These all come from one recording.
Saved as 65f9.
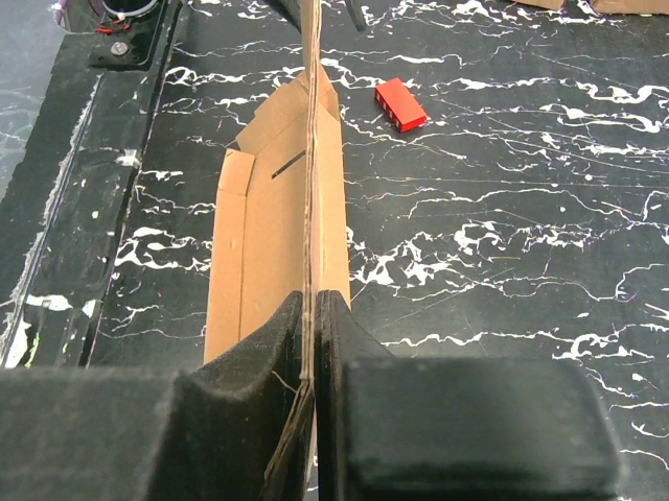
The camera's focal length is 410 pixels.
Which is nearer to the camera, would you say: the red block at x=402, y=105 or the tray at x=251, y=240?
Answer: The tray
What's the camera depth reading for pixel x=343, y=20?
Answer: Approximately 49.3 cm
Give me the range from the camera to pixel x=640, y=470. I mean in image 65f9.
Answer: Approximately 29.8 cm
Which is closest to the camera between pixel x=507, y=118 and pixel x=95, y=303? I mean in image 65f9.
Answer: Pixel x=95, y=303
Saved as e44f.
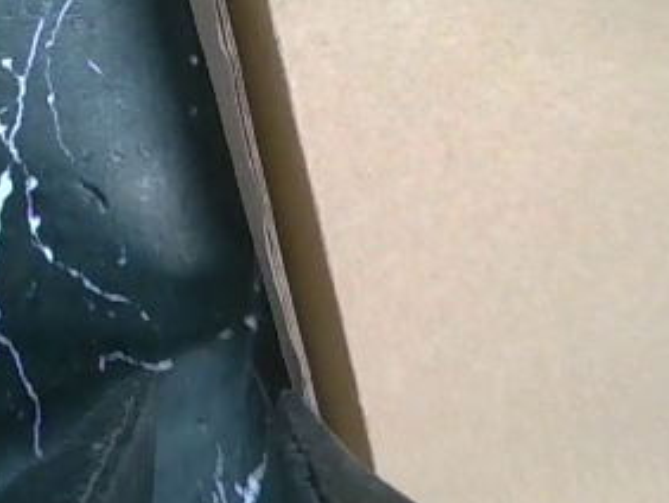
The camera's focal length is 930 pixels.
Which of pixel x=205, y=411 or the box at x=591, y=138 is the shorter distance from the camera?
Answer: The box at x=591, y=138
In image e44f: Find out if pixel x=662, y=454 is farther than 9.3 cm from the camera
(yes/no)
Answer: Yes
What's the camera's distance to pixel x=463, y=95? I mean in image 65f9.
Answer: Approximately 44.2 cm
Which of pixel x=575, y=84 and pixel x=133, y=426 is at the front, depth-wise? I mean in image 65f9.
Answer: Pixel x=133, y=426
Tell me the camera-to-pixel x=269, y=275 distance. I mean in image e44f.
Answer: Approximately 16.2 cm
